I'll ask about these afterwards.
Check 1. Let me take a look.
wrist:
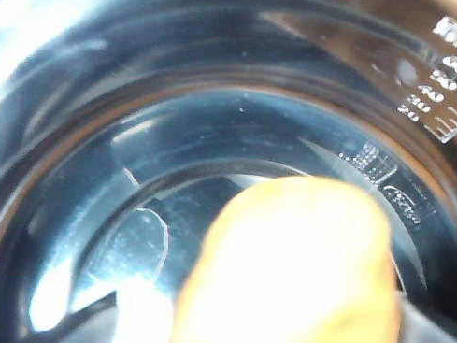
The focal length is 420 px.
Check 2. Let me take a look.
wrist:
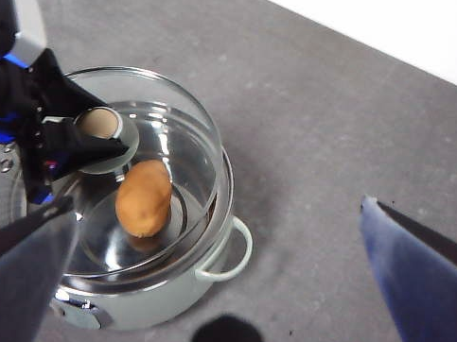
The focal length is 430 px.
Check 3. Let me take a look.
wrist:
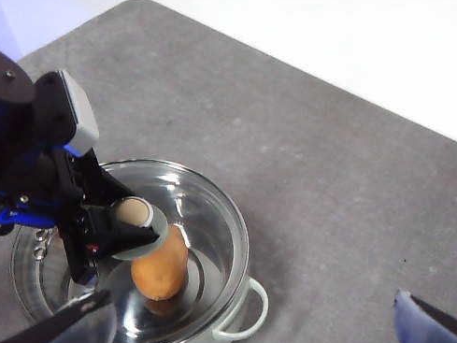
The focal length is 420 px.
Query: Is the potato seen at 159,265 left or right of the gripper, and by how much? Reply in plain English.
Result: 0.109 metres to the left to line up with the potato seen at 159,265.
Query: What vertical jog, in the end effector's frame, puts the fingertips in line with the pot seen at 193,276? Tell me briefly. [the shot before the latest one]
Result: Looks like 0.222 metres down.
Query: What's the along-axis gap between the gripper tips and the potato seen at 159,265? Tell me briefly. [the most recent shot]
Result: Around 0.311 metres forward.
